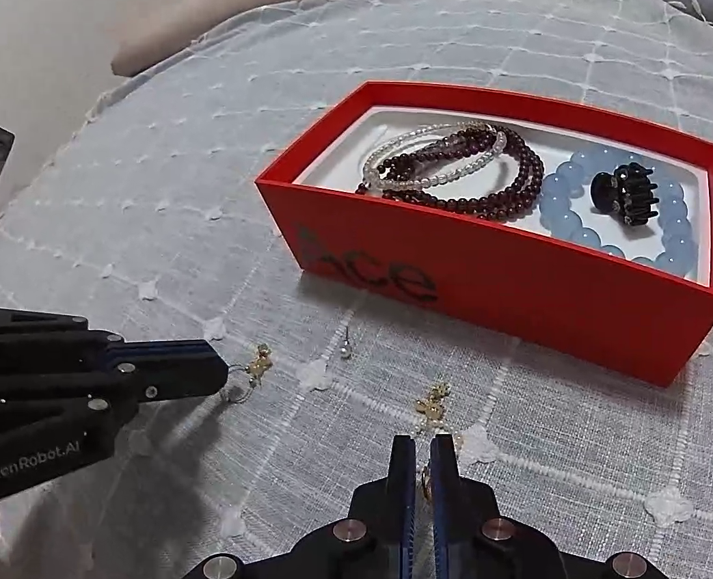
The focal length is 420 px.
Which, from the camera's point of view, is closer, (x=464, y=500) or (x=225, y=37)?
(x=464, y=500)

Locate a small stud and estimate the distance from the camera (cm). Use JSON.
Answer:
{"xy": [346, 349], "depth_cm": 17.5}

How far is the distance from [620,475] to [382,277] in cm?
12.0

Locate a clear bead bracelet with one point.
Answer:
[423,160]

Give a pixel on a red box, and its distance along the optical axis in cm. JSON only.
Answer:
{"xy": [560, 310], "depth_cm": 12.8}

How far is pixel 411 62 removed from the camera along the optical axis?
353mm

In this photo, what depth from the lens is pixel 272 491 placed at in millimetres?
147

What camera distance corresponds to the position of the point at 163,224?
29.7 cm

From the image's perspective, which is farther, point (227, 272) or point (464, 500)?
point (227, 272)

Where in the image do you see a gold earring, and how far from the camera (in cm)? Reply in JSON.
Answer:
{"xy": [259, 368], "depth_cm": 18.6}

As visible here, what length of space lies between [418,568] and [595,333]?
0.100m

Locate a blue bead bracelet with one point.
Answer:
(580, 228)

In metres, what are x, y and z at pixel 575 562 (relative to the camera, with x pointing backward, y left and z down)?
(-0.057, -0.039, 0.049)

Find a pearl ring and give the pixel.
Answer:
(433, 406)

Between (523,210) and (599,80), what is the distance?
0.729 ft

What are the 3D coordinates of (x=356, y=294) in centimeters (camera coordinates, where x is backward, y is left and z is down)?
(-19.4, 0.0, 0.3)

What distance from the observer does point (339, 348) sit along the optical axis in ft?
0.589

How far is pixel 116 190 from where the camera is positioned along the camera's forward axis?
0.389m

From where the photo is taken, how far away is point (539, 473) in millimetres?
121

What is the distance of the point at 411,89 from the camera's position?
19.8 centimetres

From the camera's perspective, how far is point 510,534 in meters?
0.066

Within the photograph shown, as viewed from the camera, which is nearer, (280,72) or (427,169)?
(427,169)

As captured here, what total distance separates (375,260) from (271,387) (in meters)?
0.070
